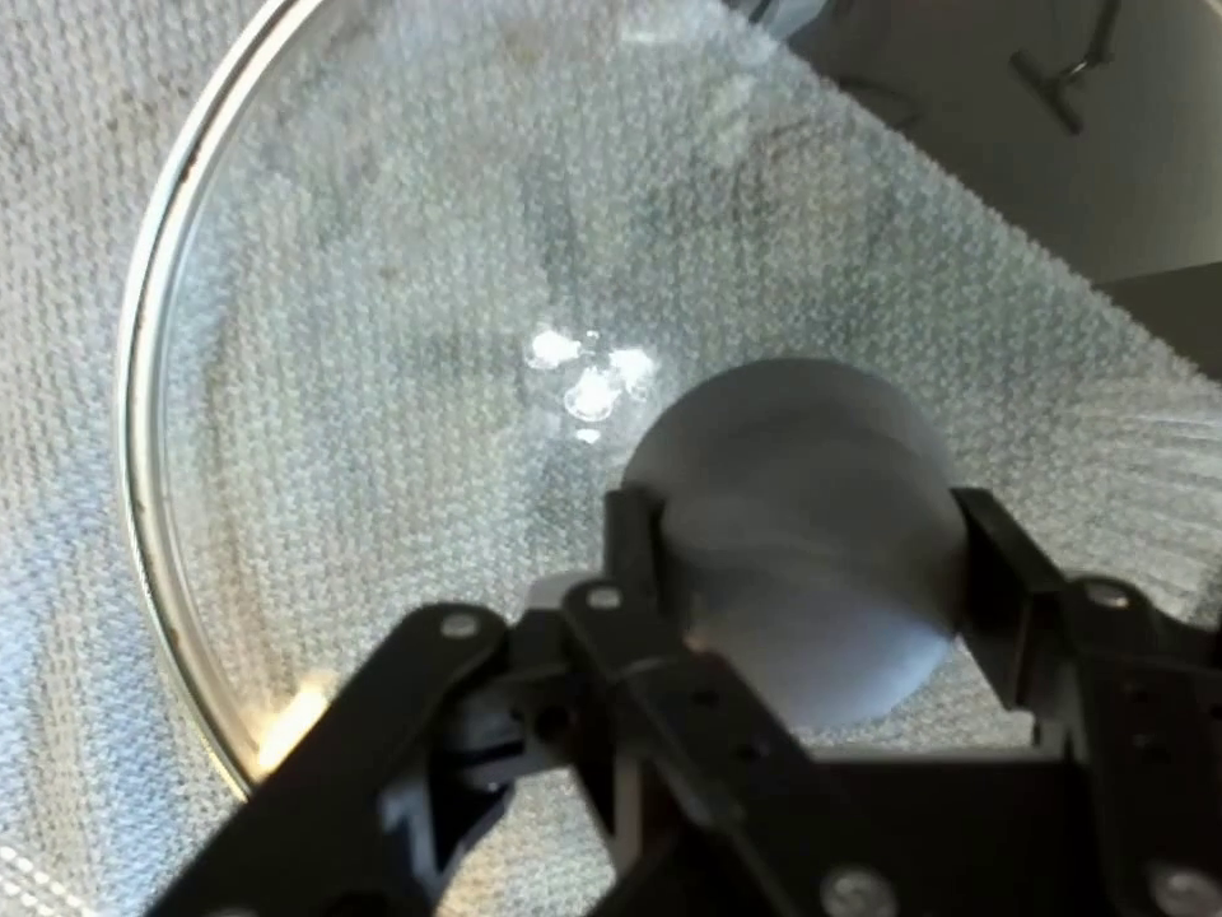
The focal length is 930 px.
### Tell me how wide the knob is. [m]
Roughly 0.050 m

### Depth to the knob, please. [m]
Roughly 0.151 m

